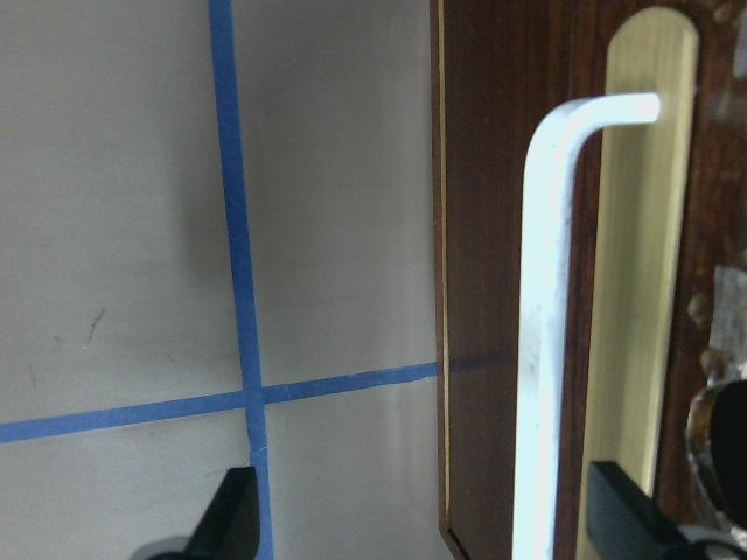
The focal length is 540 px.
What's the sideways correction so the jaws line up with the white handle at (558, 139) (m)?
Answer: Right 0.033 meters
